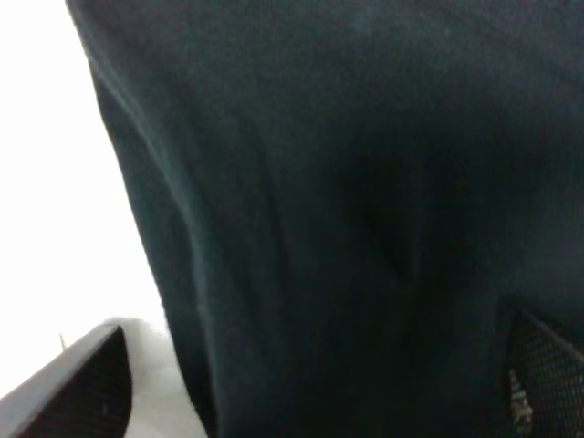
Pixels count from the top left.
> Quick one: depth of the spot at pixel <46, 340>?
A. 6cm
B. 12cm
B.
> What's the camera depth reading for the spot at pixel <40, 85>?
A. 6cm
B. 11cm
B.
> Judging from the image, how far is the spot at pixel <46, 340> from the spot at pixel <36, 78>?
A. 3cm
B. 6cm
B.
